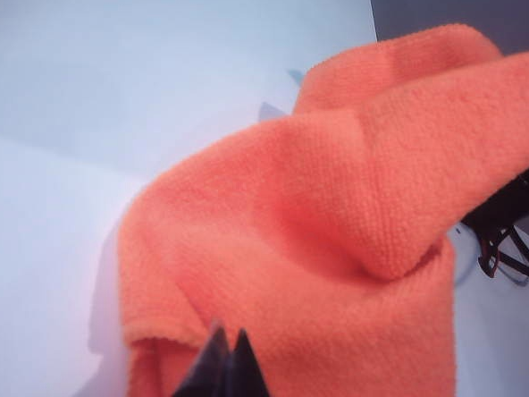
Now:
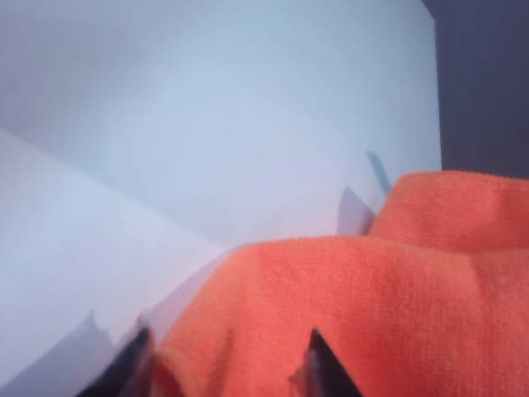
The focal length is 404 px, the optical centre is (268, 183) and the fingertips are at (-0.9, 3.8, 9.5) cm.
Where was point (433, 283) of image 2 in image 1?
[318, 144]
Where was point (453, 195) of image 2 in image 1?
[349, 72]
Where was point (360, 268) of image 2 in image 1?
[258, 158]
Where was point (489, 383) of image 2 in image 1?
[380, 215]
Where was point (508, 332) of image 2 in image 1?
[390, 163]
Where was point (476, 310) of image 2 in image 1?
[359, 154]
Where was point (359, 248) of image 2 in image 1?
[248, 140]
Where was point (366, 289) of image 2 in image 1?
[271, 171]
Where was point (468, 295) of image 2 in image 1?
[351, 143]
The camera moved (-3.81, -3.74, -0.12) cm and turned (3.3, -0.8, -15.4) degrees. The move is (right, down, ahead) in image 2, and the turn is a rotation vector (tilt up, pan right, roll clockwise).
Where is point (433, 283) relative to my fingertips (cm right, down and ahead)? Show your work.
In image 1: (318, 144)
Lens distortion: small
Corrected for the turn = (318, 144) rotated by (-3.3, 0.8, 15.4) degrees = (329, 182)
Parallax in x = 329 - 433 = -104 px
Pixels from centre = 329 - 268 = 61 px
Depth = (focal length * move right - pixels from centre * move ahead) / parallax = (404 * (-3.81) - 61 * (-0.12)) / (-104) = (-1539.24 - (-7.32)) / (-104) = -1531.92 / (-104) = 14.7 cm
Right of the camera = (x - centre x) * depth / focal length = (433 - 268) * 14.7 / 404 = 6.0 cm
Down from the camera = (y - centre y) * depth / focal length = (283 - 183) * 14.7 / 404 = 3.6 cm
Offset = (right, down, depth) - fingertips = (6.0, 3.6, 14.7) - (-0.9, 3.8, 9.5) = (6.9, -0.2, 5.2) cm
If I closed now, would that point be between the fingertips? no
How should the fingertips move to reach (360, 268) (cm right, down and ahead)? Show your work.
In image 1: (258, 158)
Lens distortion: small
Corrected for the turn = (258, 158) rotated by (-3.3, 0.8, 15.4) degrees = (267, 180)
Parallax in x = 267 - 360 = -93 px
Pixels from centre = 267 - 268 = -1 px
Depth = (focal length * move right - pixels from centre * move ahead) / parallax = (404 * (-3.81) - (-1) * (-0.12)) / (-93) = (-1539.24 - 0.12) / (-93) = -1539.36 / (-93) = 16.6 cm
Right of the camera = (x - centre x) * depth / focal length = (360 - 268) * 16.6 / 404 = 3.8 cm
Down from the camera = (y - centre y) * depth / focal length = (268 - 183) * 16.6 / 404 = 3.5 cm
Offset = (right, down, depth) - fingertips = (3.8, 3.5, 16.6) - (-0.9, 3.8, 9.5) = (4.7, -0.3, 7.1) cm
If I closed now, would that point be between the fingertips? no
